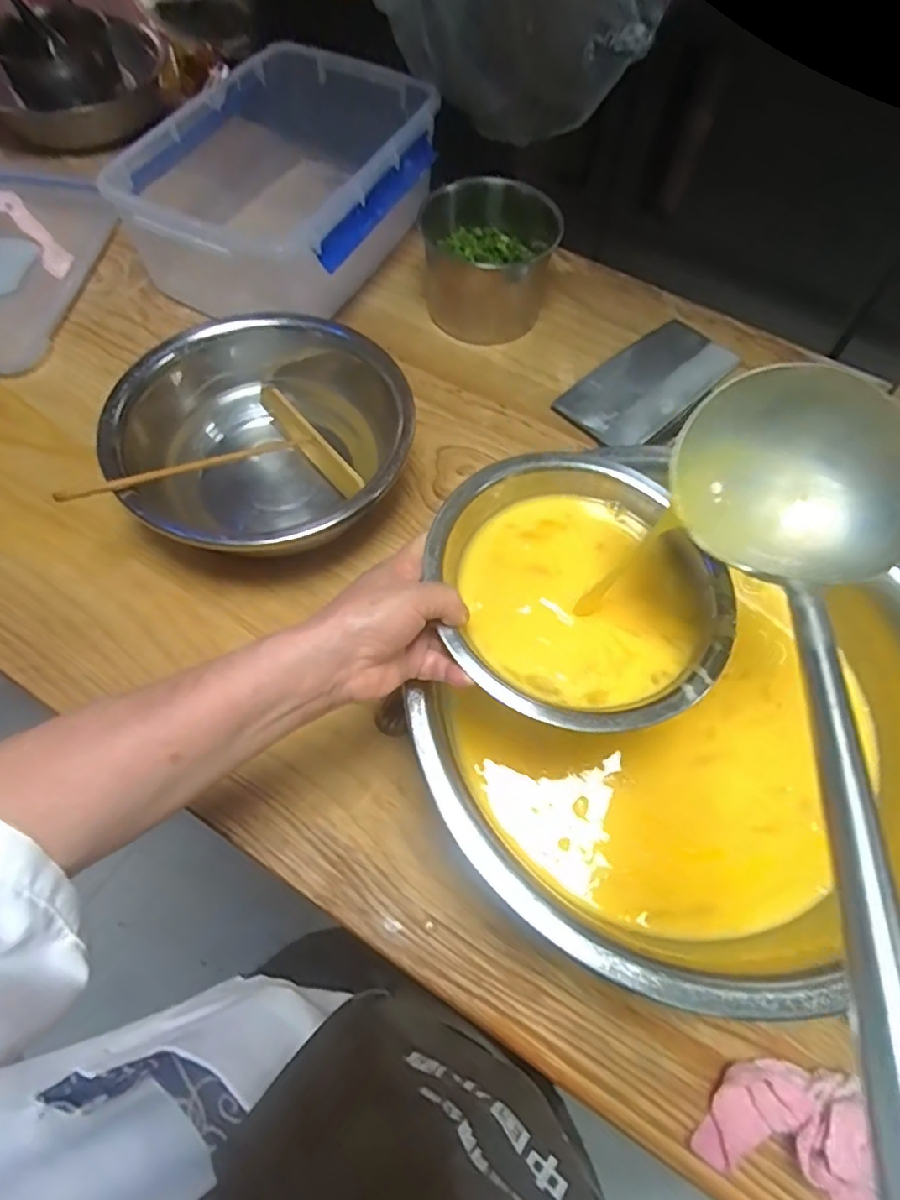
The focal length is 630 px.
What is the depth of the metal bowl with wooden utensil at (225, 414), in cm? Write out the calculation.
Opposite edges: (96, 435), (414, 435)
Actual span ≈ 30.5 cm
Span in the image = 414 − 96 = 318 px
Depth = focal length × actual span / span in the image = 630 × 30.5 / 318 = 60.4 cm
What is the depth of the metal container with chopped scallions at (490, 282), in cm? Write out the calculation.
Opposite edges: (491, 176), (491, 345)
Actual span ≈ 19.4 cm
Span in the image = 345 − 176 = 169 px
Depth = focal length × actual span / span in the image = 630 × 19.4 / 169 = 72.3 cm
